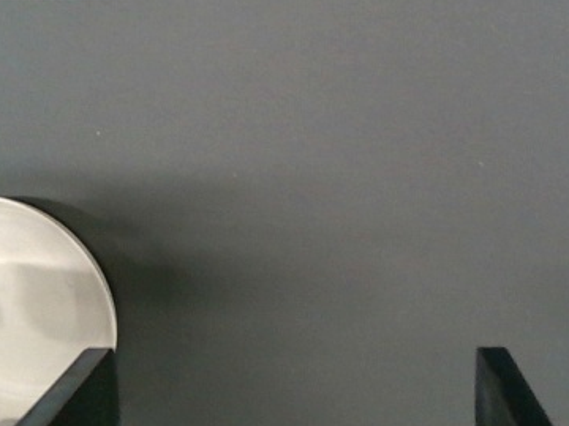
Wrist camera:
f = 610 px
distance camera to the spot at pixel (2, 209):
486 mm
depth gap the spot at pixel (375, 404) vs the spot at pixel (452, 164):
73 mm
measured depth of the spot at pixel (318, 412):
506 mm
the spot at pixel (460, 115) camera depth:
409 mm
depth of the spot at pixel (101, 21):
439 mm
